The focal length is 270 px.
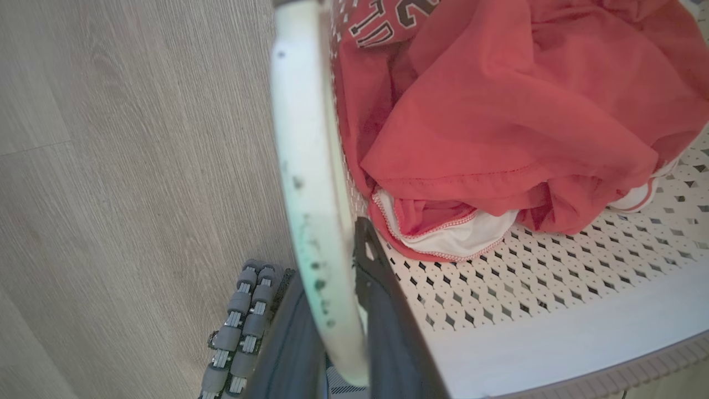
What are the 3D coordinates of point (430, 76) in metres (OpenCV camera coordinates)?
(0.037, -0.054, 0.128)

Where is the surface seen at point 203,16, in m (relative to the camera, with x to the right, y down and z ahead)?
(-0.177, -0.205, 0.315)

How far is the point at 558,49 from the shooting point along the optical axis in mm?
140

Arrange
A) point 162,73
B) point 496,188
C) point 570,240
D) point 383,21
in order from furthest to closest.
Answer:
point 162,73 → point 570,240 → point 496,188 → point 383,21

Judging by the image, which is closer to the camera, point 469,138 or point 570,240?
point 469,138

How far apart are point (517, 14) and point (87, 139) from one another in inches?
18.20

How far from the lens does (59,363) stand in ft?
1.372

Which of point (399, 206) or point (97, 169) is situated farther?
point (97, 169)

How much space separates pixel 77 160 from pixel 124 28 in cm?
17.8

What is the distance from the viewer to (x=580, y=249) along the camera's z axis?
0.196m

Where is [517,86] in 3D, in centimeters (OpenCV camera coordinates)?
(7.4, -4.6, 11.9)

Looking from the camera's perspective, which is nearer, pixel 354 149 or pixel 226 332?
pixel 354 149

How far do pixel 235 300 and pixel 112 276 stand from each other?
0.874ft

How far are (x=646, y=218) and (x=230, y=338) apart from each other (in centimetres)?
36.2

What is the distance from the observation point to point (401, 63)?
0.513 ft

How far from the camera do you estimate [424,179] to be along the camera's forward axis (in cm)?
16.7

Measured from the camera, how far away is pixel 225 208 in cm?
38.1

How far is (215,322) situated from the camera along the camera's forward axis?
43.0 cm

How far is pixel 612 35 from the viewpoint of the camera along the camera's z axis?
0.479 feet

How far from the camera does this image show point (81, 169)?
34.0 centimetres

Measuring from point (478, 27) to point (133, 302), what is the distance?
1.785 ft

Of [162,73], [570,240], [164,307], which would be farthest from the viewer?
[164,307]

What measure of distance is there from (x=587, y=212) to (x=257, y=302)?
11.88 inches
